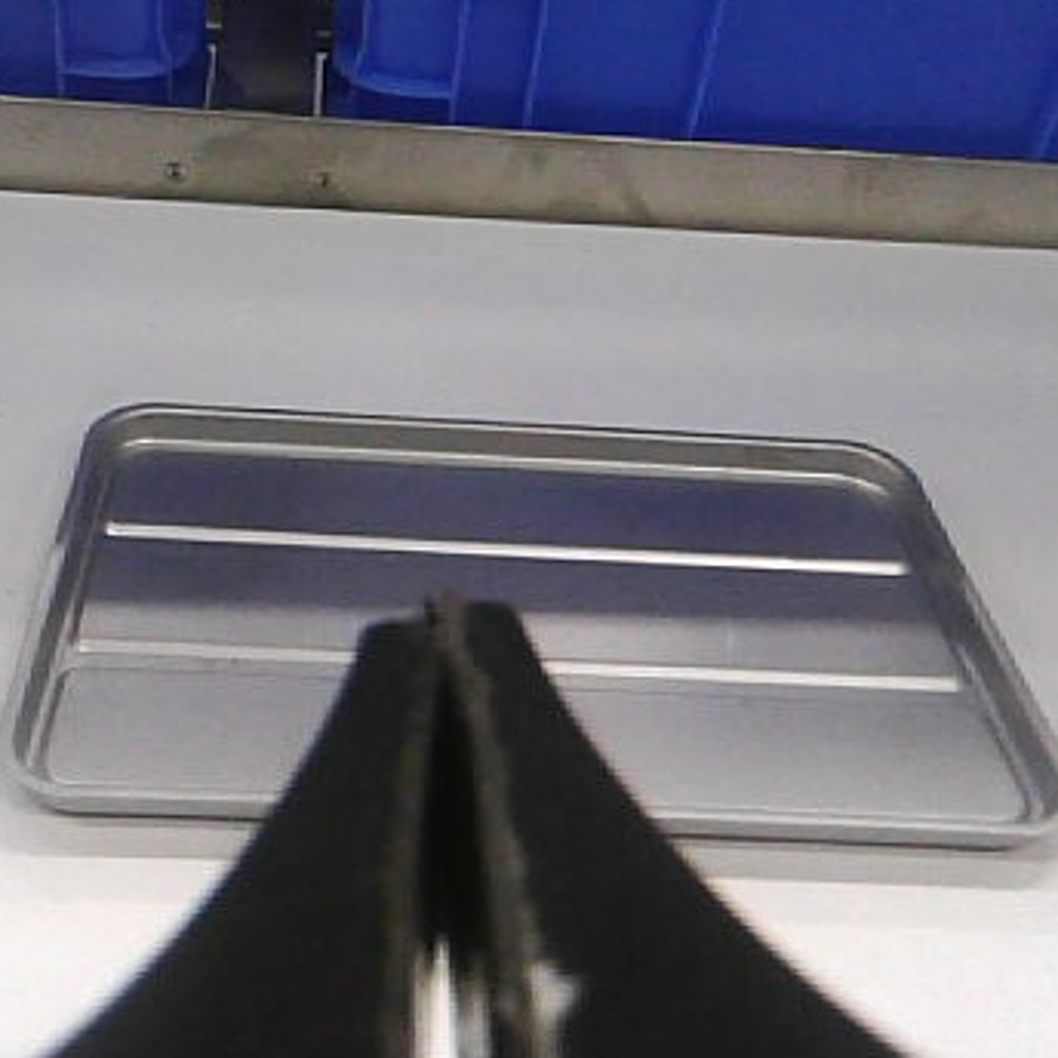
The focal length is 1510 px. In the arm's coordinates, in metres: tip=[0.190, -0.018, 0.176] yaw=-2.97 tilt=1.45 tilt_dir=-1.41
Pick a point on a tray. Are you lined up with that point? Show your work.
Tray: at (755, 616)
Where the gripper would land if it went straight down: below the image
Error right in the image: about 0.092 m
Error up in the image: about 0.222 m
Image right, in the arm's axes = (cos(yaw), sin(yaw)) = (cos(-2.97), sin(-2.97)) = (-0.985, -0.171)
Image up, in the arm's axes = (-sin(yaw), cos(yaw)) = (0.171, -0.985)
Move = error right * image right + error up * image up = 0.092 * (-0.985, -0.171) + 0.222 * (0.171, -0.985) = (-0.053, -0.234) m
New position = tip + move = (0.190, -0.018) + (-0.053, -0.234) = (0.137, -0.252) m
Length of the move = sqrt((-0.053)^2 + (-0.234)^2) = 0.240 m
Lined up (within 0.02 m)? 0.240 >= 0.02, so no
